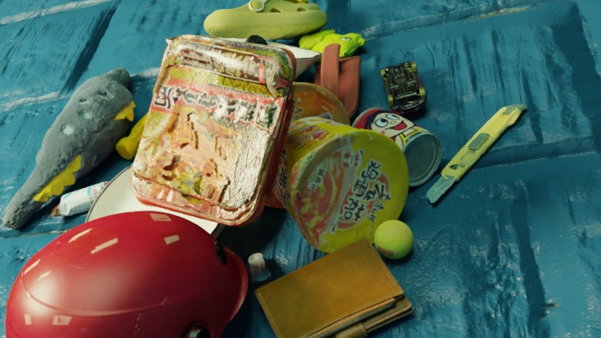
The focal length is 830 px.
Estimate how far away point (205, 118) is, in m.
0.823
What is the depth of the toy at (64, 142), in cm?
118.7
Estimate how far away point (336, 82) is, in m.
1.050
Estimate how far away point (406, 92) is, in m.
1.053
